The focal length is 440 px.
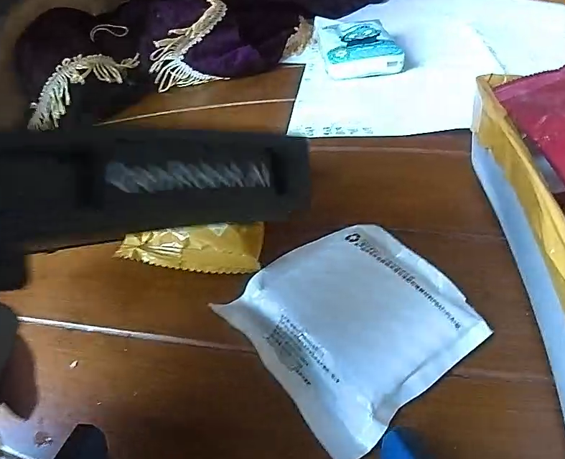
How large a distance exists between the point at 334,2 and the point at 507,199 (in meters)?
0.340

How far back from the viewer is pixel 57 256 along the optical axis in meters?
0.216

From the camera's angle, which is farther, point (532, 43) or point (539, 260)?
point (532, 43)

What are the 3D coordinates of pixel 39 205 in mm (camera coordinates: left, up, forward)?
(38, 5, 62)

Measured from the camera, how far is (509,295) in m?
0.147

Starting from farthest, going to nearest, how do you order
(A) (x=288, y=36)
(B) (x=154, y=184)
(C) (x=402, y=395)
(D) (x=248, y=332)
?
1. (A) (x=288, y=36)
2. (D) (x=248, y=332)
3. (C) (x=402, y=395)
4. (B) (x=154, y=184)

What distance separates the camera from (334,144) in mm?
237

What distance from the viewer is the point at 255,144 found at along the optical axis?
3.70 inches

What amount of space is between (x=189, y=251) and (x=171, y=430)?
70 millimetres

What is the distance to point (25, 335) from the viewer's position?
176 mm

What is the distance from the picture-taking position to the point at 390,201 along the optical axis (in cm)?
19.4

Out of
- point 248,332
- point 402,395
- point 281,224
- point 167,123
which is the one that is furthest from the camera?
point 167,123

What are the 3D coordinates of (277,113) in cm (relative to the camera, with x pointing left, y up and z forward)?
(0.2, 7.5, 27.8)

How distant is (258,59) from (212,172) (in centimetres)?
27.1

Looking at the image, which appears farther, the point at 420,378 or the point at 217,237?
the point at 217,237

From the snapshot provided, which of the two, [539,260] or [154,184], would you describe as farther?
[539,260]

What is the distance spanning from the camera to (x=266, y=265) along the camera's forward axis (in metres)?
0.178

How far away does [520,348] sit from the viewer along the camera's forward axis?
13.1 cm

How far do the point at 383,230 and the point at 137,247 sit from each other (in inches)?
3.99

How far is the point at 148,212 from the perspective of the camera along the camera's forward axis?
0.077 metres

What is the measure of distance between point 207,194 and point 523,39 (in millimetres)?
377

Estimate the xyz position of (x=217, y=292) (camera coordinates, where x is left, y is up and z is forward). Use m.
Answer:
(0.026, -0.025, 0.172)

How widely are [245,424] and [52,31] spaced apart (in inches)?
14.18
